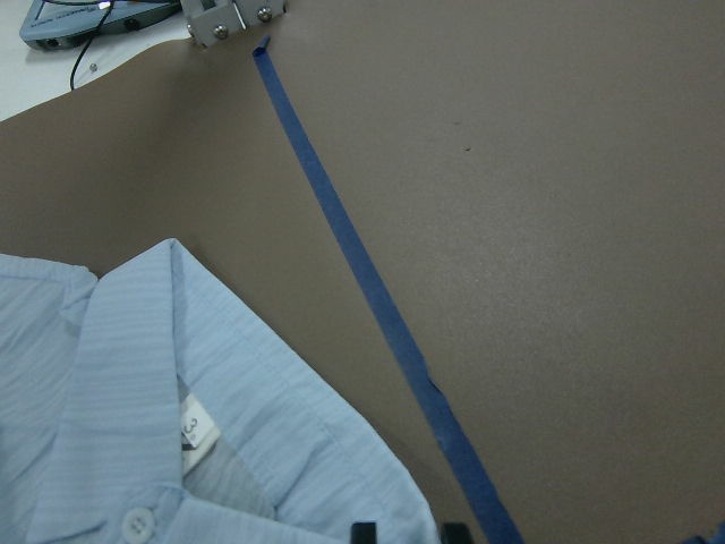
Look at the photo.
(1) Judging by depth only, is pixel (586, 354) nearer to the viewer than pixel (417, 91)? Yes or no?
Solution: yes
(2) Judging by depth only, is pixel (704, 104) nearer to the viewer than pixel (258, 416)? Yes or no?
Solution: no
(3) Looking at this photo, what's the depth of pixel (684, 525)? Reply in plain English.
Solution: Pixel (684, 525) sits about 15.2 centimetres away.
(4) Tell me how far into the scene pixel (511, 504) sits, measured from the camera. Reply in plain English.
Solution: Depth: 16.7 centimetres.
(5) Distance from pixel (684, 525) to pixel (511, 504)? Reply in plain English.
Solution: Around 4.9 centimetres, point to point.
